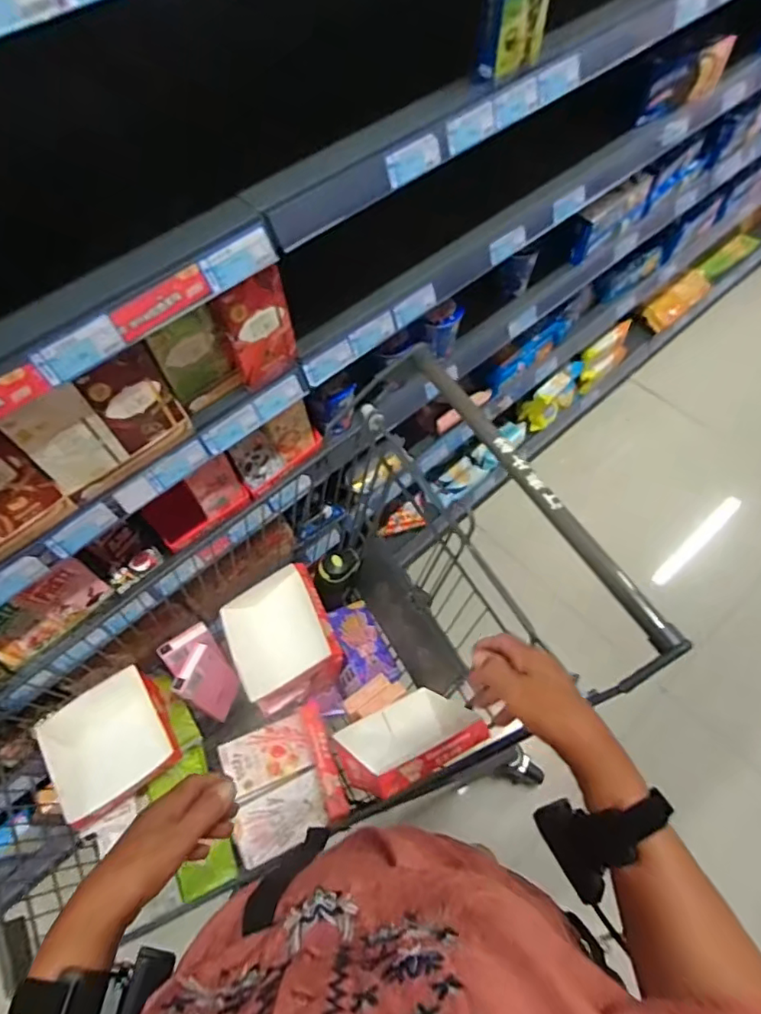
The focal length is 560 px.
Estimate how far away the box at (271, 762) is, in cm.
86.8
